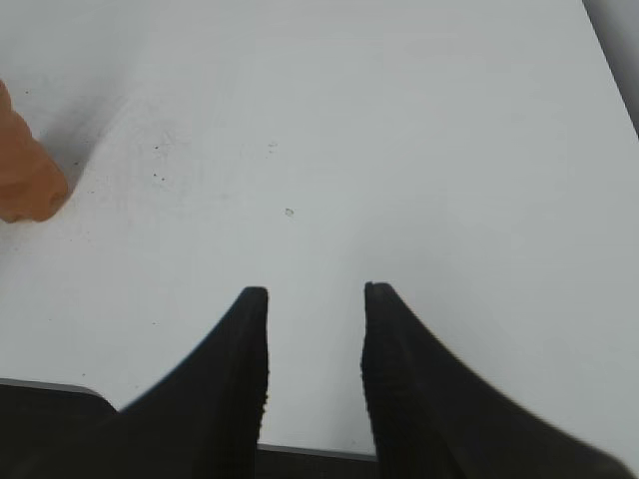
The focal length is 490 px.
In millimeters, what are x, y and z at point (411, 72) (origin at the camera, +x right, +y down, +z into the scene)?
(97, -160, 529)

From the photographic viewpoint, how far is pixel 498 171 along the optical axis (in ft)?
1.450

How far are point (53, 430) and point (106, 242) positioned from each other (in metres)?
0.144

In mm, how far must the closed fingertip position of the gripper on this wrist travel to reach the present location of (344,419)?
223

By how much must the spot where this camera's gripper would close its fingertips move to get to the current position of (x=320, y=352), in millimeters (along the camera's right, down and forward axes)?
(1, 67, 224)

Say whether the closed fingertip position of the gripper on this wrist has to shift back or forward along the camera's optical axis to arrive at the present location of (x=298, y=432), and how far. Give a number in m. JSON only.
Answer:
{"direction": "forward", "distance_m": 0.193}

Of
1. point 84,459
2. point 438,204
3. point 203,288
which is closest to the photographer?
point 84,459

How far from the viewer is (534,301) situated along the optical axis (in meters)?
0.365

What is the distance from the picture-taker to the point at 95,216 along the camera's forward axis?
16.57 inches

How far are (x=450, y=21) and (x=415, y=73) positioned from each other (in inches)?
4.26

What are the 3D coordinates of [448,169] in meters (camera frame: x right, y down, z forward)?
(0.115, -0.047, 0.445)

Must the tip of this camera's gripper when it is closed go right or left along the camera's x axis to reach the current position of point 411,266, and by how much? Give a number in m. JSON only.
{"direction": "right", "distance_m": 0.072}

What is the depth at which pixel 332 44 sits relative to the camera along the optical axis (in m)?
0.563

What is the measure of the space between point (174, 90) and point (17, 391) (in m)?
0.318

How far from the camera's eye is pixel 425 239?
0.400 metres

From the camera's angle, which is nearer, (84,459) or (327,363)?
(84,459)

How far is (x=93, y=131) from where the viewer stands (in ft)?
1.590

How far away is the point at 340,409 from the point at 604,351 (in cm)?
18.7

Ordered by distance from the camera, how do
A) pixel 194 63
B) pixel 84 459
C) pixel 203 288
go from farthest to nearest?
pixel 194 63
pixel 203 288
pixel 84 459

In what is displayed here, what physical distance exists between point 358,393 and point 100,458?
0.941 ft

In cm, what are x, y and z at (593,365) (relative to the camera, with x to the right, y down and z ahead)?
(18.4, 9.8, 33.5)

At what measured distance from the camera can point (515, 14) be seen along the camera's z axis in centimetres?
58.9

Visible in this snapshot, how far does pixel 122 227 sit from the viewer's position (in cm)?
41.3

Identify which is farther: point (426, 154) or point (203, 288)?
point (426, 154)

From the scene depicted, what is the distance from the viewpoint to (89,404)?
33.0 centimetres

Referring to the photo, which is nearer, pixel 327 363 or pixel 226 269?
pixel 327 363

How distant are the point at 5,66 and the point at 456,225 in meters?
0.518
